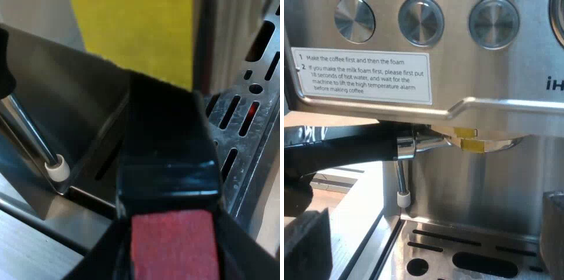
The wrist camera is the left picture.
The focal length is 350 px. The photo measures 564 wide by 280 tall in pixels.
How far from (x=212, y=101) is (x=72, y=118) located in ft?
0.383

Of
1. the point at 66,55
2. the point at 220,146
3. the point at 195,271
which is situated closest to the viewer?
the point at 195,271

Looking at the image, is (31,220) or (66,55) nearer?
(66,55)

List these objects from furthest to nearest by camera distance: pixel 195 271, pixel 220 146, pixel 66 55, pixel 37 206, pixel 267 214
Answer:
1. pixel 267 214
2. pixel 220 146
3. pixel 37 206
4. pixel 66 55
5. pixel 195 271

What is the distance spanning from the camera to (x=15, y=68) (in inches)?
6.86

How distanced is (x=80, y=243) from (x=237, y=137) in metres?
0.135

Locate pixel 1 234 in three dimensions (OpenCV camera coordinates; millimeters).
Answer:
(-93, 63, 242)

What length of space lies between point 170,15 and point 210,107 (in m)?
0.230

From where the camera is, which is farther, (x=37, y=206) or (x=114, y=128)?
(x=114, y=128)

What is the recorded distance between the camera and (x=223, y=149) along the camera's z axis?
0.846ft

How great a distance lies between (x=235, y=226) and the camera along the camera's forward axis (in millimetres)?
82

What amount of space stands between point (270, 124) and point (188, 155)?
0.200 m

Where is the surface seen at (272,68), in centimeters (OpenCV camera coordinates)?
(11.4, -6.2, 30.1)

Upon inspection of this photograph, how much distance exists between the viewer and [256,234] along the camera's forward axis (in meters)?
0.262

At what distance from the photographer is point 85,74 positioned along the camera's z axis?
23.1 centimetres

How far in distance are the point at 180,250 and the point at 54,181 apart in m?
0.173

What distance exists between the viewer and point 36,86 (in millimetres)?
193

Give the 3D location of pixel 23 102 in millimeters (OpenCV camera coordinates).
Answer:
(-60, -19, 187)

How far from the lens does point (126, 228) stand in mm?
84

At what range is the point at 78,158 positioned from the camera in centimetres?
25.7

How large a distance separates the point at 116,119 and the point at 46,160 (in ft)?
0.265

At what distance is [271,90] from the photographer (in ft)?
0.936

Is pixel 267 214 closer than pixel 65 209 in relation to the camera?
No
